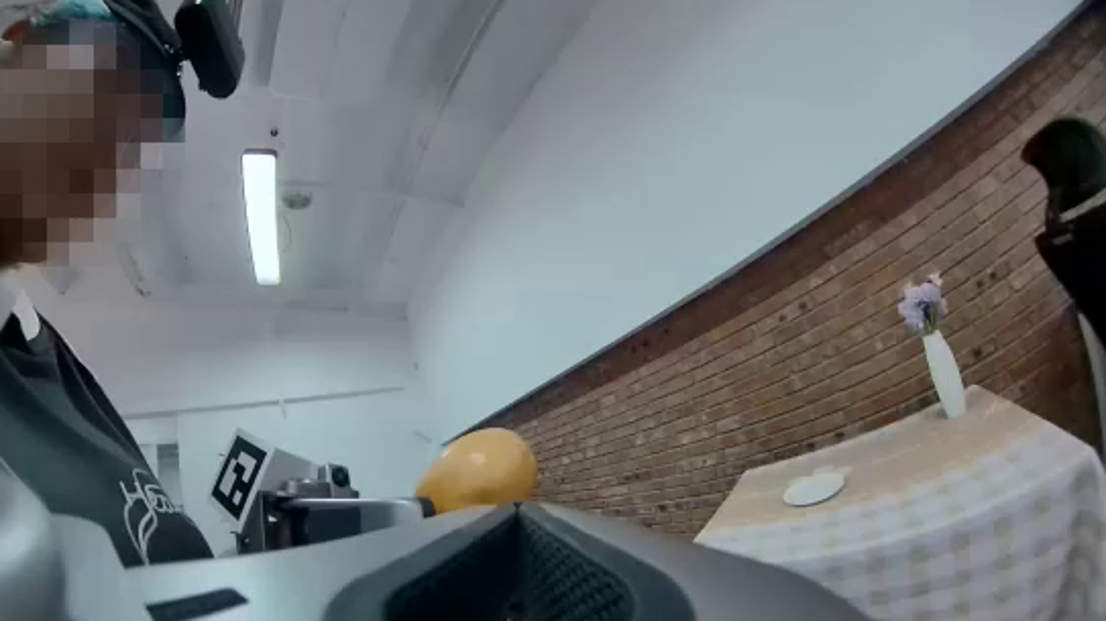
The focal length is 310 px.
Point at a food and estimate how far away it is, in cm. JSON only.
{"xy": [475, 469], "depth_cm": 16.6}
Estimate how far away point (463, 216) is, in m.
2.416
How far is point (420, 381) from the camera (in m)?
3.379
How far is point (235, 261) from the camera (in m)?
2.217
